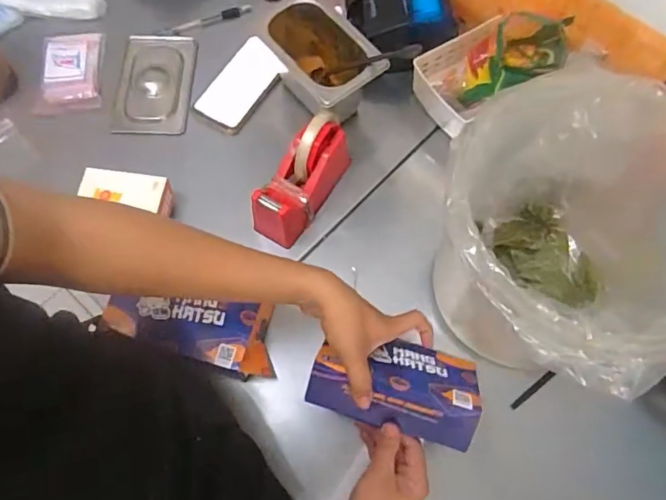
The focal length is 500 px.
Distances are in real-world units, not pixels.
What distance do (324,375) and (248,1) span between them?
26.05 inches

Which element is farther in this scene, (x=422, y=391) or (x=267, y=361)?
(x=267, y=361)

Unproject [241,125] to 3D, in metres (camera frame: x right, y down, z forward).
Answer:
(-0.137, -0.185, 0.773)

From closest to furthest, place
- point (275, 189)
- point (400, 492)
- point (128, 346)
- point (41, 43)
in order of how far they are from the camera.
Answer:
1. point (400, 492)
2. point (128, 346)
3. point (275, 189)
4. point (41, 43)

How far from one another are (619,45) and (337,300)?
524 millimetres

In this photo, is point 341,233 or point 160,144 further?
point 341,233

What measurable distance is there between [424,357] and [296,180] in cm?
28.0

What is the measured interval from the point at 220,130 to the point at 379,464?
0.527 m

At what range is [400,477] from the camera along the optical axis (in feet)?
1.647

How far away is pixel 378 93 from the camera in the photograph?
818 mm

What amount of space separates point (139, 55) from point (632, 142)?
0.701 metres

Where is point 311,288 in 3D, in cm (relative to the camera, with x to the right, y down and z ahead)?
(-2.0, 3.8, 46.5)

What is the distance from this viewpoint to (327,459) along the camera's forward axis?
1.966 feet

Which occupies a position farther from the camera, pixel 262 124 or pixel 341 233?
pixel 341 233

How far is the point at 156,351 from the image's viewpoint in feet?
1.850

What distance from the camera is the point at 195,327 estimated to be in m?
0.578

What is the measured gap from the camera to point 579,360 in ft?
1.328

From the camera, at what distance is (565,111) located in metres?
0.504

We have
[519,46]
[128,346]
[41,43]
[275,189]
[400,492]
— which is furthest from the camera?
[41,43]

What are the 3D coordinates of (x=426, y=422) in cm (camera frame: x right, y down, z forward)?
(9.4, 17.6, 49.0)

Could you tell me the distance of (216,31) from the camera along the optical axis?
85.8cm

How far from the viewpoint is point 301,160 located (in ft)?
2.143

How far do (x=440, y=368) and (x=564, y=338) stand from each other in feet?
0.547
